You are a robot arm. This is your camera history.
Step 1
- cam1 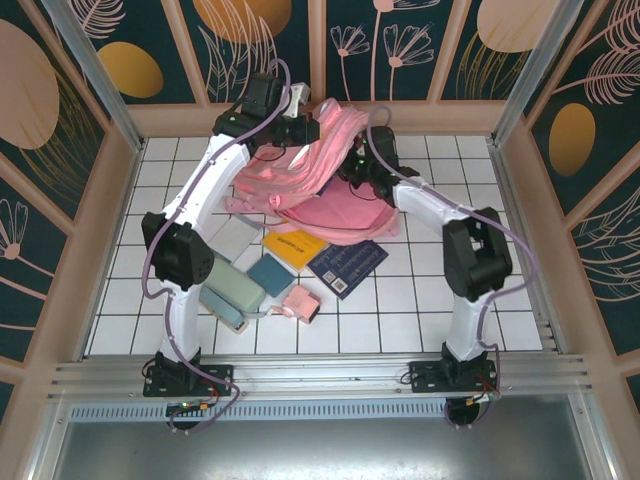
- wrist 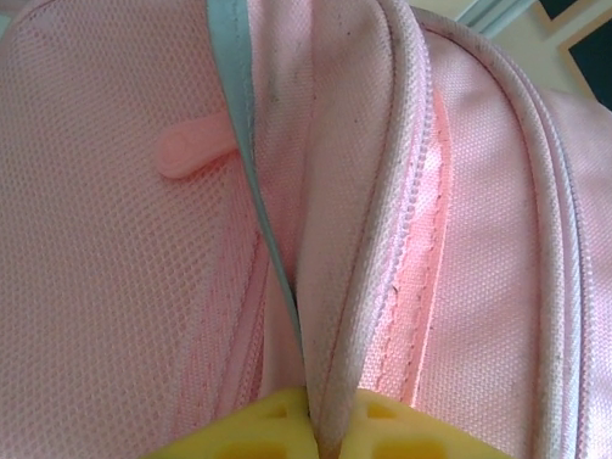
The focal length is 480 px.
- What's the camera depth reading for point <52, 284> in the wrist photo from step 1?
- 112 millimeters
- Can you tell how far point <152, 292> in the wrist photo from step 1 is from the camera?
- 110 millimeters
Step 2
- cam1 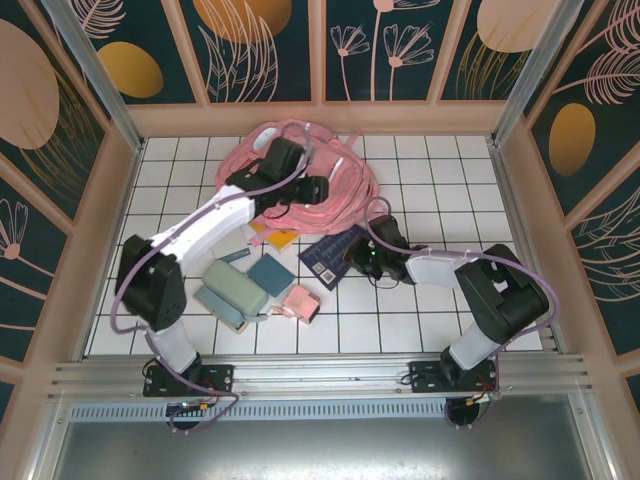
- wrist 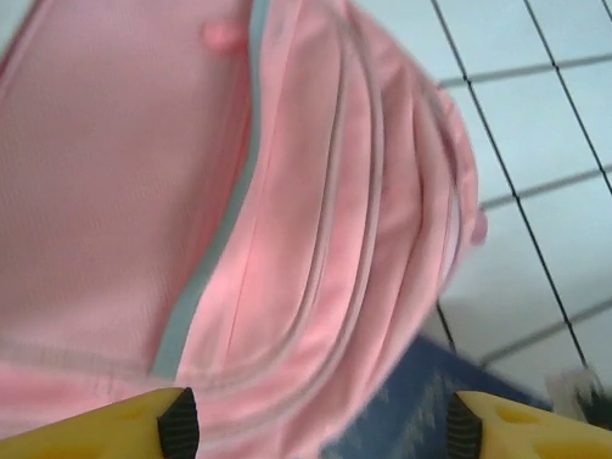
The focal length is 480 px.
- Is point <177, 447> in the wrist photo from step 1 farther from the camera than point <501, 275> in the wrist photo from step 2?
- no
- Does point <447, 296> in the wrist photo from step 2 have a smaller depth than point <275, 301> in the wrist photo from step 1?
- no
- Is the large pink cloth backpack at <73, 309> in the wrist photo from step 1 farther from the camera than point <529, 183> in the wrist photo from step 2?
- no
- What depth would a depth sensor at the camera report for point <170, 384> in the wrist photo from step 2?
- 195 millimeters
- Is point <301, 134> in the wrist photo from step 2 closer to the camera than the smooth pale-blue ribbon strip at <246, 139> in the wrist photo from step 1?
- no
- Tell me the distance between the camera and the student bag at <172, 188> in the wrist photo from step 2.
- 210 millimeters
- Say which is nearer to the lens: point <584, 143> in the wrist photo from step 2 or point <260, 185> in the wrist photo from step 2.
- point <260, 185> in the wrist photo from step 2
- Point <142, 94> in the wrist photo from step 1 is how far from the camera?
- 118 millimeters
